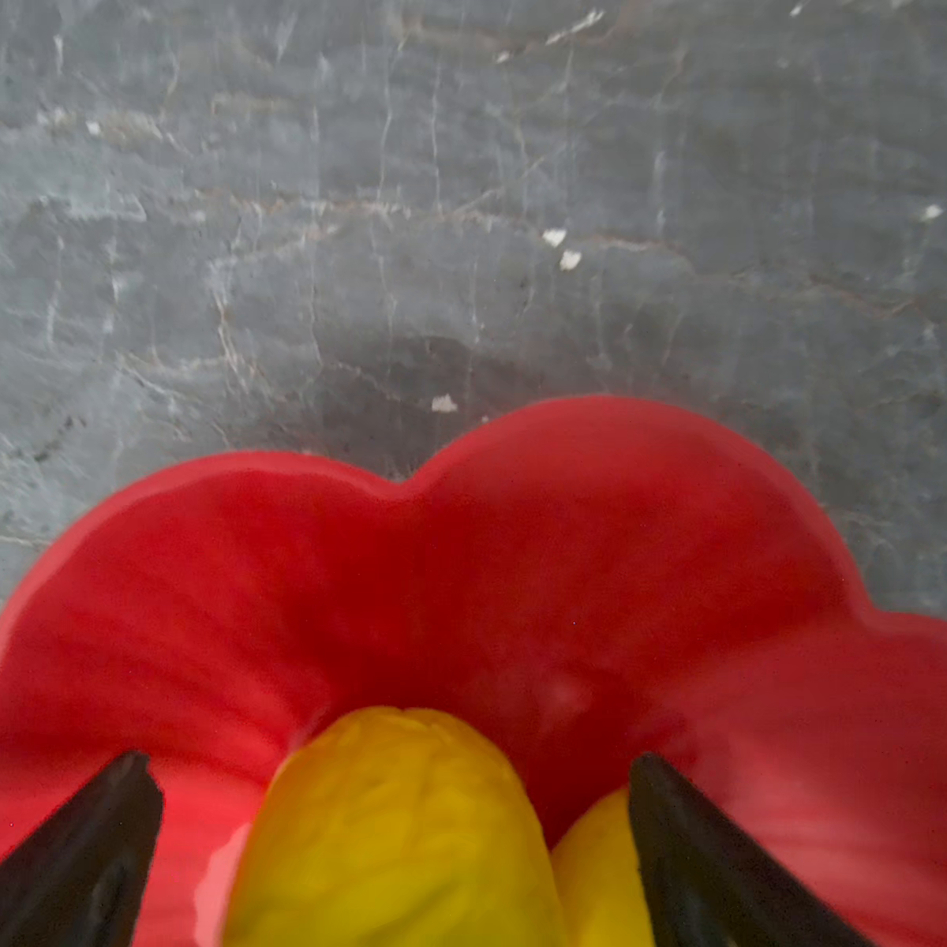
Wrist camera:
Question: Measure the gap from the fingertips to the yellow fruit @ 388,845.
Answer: The fingertips are 1.3 centimetres from the yellow fruit @ 388,845.

